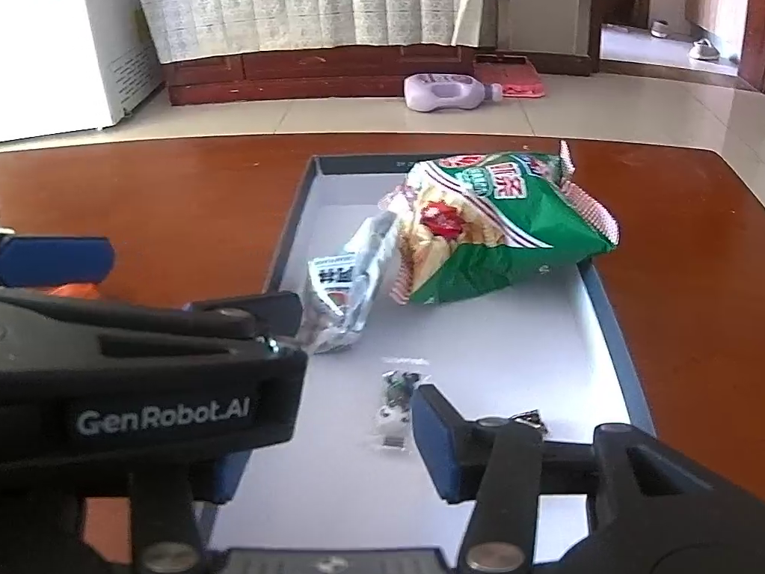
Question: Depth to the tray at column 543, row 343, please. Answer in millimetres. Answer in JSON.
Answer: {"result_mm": 282}

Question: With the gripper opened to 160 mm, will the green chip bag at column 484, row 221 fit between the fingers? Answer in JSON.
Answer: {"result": true}

